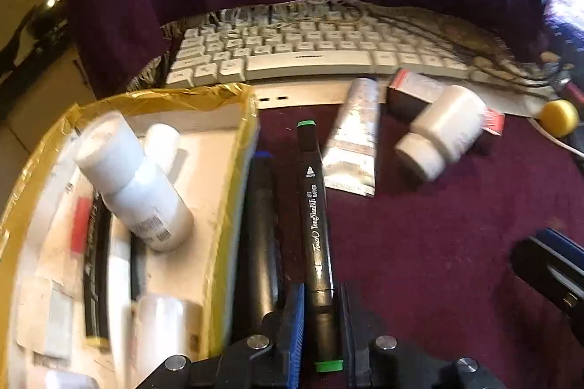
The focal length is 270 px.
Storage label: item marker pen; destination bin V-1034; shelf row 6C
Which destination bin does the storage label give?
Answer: Bin V-1034
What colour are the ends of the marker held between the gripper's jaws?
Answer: The ends of the marker are green.
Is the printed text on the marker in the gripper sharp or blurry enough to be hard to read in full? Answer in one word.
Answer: Blurry
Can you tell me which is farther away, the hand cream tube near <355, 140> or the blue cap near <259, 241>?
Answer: hand cream tube
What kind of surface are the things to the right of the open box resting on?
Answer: They are resting on a dark purple cloth.
